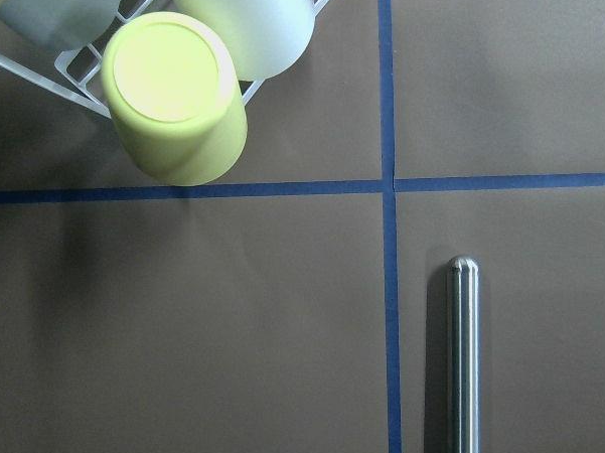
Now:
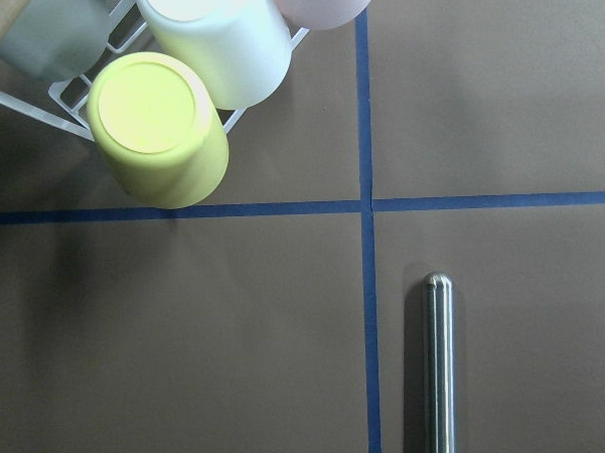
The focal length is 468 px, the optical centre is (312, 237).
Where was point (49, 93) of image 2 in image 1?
[56, 65]
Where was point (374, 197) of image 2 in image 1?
[397, 177]
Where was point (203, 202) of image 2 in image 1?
[219, 181]
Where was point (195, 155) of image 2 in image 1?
[216, 126]
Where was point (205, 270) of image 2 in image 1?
[219, 252]
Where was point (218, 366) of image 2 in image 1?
[233, 352]
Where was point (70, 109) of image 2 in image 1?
[78, 82]
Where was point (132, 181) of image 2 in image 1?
[148, 154]
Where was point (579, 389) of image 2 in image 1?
out of view
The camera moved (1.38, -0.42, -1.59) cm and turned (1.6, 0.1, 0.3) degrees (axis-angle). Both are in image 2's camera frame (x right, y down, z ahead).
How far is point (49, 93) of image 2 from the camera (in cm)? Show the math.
Same point in image 1: (56, 65)
Lens distortion: small
With the camera's turn undone = (56, 65) rotated by (-1.6, -0.1, -0.3) degrees = (57, 81)
Disparity in y = 81 - 93 = -12 px
Pixels from centre = 81 - 237 = -156 px
Depth = (focal length × move down - pixels from centre × move ahead) / disparity = (468 × (-0.42) - (-156) × (-1.59)) / (-12) = (-196.56 - 248.04) / (-12) = -444.6 / (-12) = 37.1 cm
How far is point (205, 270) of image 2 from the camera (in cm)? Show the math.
Same point in image 1: (219, 252)
Lens distortion: small
With the camera's turn undone = (219, 252) rotated by (-1.6, -0.1, -0.3) degrees = (218, 266)
Disparity in x = 218 - 205 = 13 px
Pixels from centre = 218 - 312 = -94 px
Depth = (focal length × move right - pixels from centre × move ahead) / disparity = (468 × 1.38 - (-94) × (-1.59)) / 13 = (645.84 - 149.46) / 13 = 496.38 / 13 = 38.2 cm
